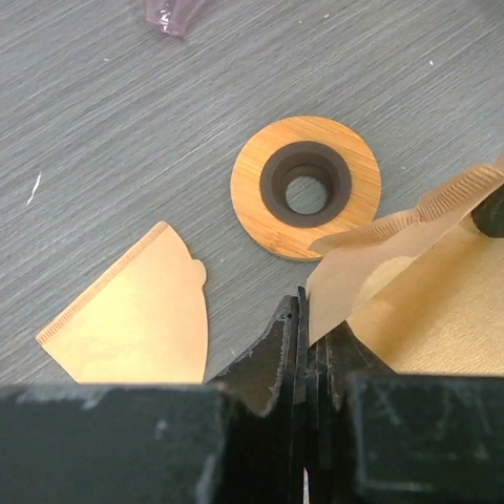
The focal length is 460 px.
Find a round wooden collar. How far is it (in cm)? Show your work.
Pixel: (305, 146)
Endpoints: (243, 226), (363, 142)
Span in the image = sqrt((363 - 243)^2 + (226 - 142)^2) = 146 px
Physical span ≈ 9.9 cm
Depth = focal length * physical span / span in the image = 460 * 9.9 / 146 = 31.2 cm
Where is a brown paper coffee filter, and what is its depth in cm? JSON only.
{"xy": [125, 336], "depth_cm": 30.0}
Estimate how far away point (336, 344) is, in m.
0.101
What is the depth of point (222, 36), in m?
0.354
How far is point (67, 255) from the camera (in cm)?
31.3
